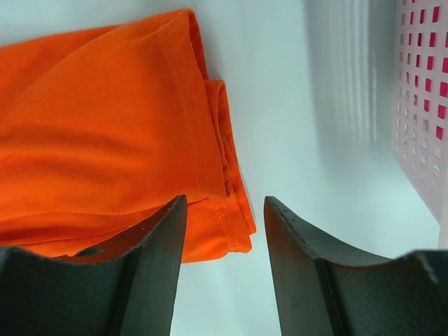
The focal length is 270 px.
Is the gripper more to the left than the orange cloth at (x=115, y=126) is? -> no
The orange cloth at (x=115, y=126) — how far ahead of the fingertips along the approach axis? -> 0.053 metres
